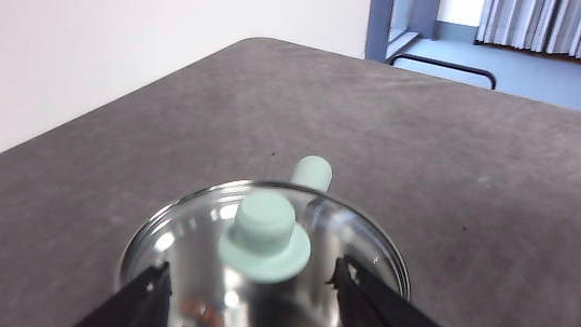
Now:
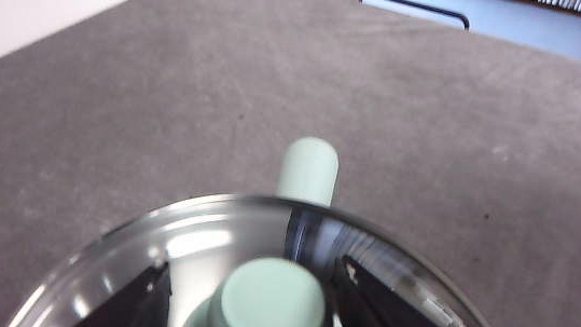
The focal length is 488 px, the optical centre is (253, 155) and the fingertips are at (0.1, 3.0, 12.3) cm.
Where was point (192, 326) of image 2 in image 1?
[228, 228]
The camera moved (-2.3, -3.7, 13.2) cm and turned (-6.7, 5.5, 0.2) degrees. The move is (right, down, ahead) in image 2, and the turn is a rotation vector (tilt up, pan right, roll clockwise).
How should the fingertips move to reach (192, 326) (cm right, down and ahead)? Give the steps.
In image 1: (228, 228)
Lens distortion: small
Corrected for the turn = (228, 228) rotated by (6.7, -5.5, -0.2) degrees = (181, 171)
Parallax in y = 171 − 326 = -155 px
Pixels from centre = 171 − 155 = 16 px
Depth = (focal length × move down − pixels from centre × move ahead) / parallax = (488 × (-3.7) − 16 × 13.2) / (-155) = (-1805.6 − 211.2) / (-155) = -2016.8 / (-155) = 13.0 cm
Right of the camera = (x − centre x) × depth / focal length = (192 − 253) × 13.0 / 488 = -1.6 cm
Down from the camera = (y − centre y) × depth / focal length = (326 − 155) × 13.0 / 488 = 4.6 cm
From the fingertips = (right, down, depth) − fingertips = (-1.6, 4.6, 13.0) − (0.1, 3.0, 12.3) = (-1.7, 1.6, 0.7) cm
Between the fingers? maybe
